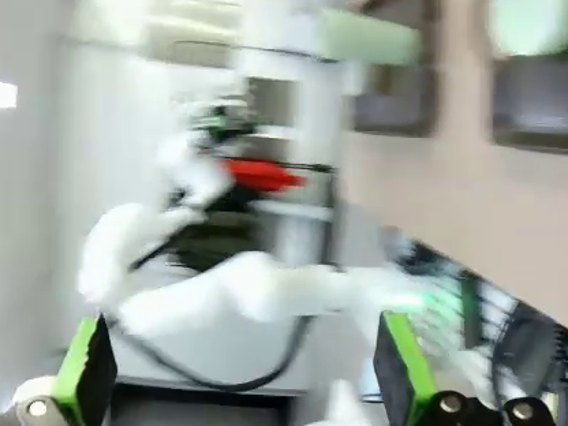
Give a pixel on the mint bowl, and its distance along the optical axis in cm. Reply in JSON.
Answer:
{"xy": [538, 3], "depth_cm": 38.7}

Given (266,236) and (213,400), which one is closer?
(266,236)

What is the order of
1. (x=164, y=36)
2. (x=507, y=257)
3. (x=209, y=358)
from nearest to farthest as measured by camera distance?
(x=507, y=257)
(x=164, y=36)
(x=209, y=358)

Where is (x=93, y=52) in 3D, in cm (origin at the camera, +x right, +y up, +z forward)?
(-165.3, 140.7, 395.9)

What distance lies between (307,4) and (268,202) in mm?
1818

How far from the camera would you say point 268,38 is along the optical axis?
4199 millimetres

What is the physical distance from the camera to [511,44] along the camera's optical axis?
1.427 feet

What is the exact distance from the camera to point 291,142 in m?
4.468

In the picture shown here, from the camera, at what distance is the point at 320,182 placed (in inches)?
174.13

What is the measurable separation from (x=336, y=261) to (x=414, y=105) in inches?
131.47

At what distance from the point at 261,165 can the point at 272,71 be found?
88.0 centimetres

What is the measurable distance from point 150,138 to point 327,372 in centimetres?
252.7

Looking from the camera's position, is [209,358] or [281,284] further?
[209,358]

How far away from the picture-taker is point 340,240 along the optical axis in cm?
398.4

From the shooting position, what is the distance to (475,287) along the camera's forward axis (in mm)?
831

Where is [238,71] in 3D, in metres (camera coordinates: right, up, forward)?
(-0.391, 1.243, 4.227)

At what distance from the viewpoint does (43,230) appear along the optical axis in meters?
3.932

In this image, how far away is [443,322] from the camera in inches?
36.74
